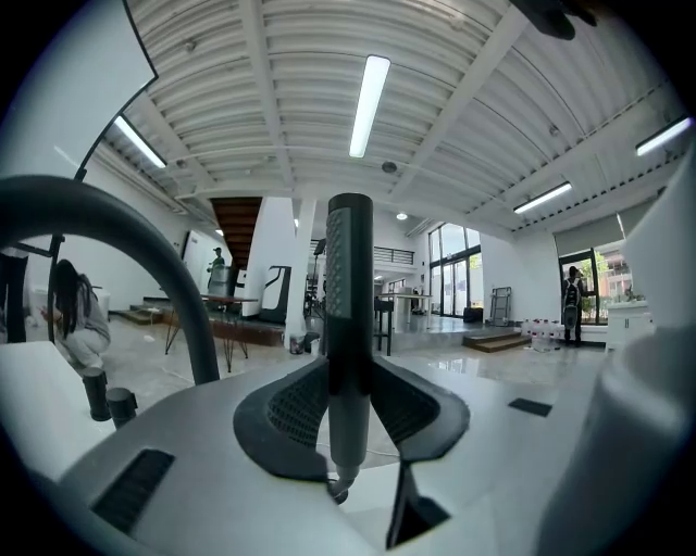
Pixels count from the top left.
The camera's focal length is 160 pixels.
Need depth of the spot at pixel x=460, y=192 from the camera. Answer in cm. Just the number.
257
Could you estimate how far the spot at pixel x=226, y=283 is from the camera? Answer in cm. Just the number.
323
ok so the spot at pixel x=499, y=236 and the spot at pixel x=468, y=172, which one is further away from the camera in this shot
spot at pixel x=499, y=236
